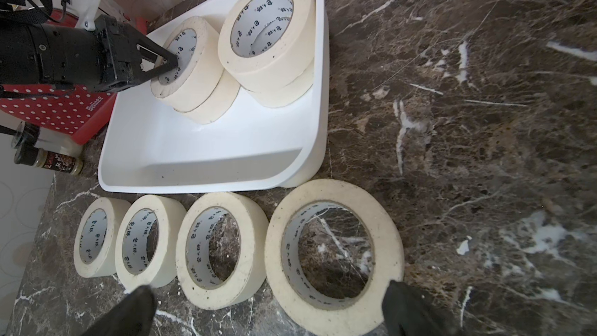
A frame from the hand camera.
**Question:** What's the left-right separation from the fingertips to the shallow white plastic box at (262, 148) (centimetres)? Digits only. Count right as positive.
**Answer:** -1.4

**Question:** What's the left-right separation from the fingertips to the art tape roll at (335, 318) (centimetres)? Digits only. Count right as positive.
**Answer:** +4.8

**Question:** The shallow white plastic box — how far ahead of the fingertips along the approach axis (centimetres)? Digits only.
**Answer:** 21.6

**Question:** The art tape roll at (335, 318) — how far ahead of the fingertips along the approach axis (centimetres)? Digits only.
**Answer:** 5.1

